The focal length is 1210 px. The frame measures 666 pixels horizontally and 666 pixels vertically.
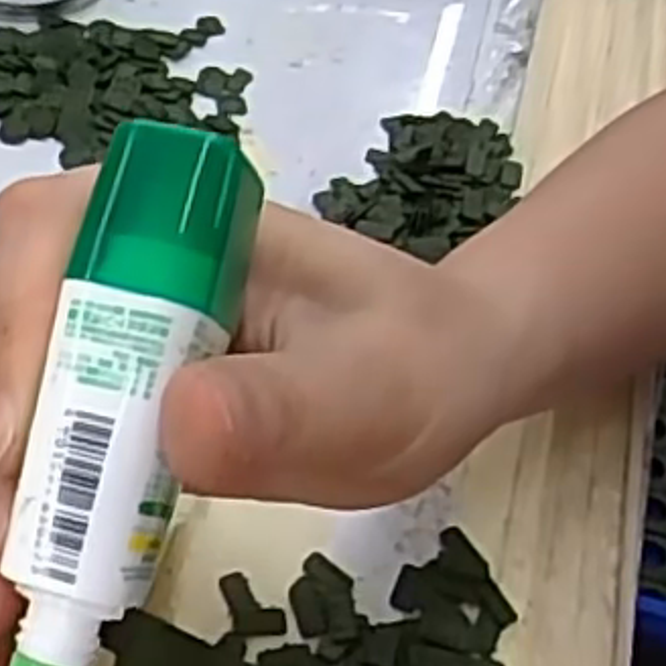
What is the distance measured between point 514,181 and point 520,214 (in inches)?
4.62

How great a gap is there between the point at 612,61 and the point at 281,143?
146mm

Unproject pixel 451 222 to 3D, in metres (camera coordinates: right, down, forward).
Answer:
(0.040, -0.038, 0.419)

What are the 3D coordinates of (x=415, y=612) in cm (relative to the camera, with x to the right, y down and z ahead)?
(2.1, 7.5, 33.4)

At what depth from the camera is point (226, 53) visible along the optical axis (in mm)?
473

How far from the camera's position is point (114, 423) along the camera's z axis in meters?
0.180

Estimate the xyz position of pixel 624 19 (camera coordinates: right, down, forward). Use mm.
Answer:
(122, -133, 518)

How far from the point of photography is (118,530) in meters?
0.182

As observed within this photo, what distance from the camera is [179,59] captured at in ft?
1.530

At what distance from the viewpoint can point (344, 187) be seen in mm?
432

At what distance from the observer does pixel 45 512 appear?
180 millimetres

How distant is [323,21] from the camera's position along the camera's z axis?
503 mm

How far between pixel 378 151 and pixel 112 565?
0.953 feet

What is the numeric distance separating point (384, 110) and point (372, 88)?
14 millimetres

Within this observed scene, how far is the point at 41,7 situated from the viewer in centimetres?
46.9

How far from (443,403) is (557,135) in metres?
0.261

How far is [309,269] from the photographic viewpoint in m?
0.234

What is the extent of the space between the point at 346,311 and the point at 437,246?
188 millimetres
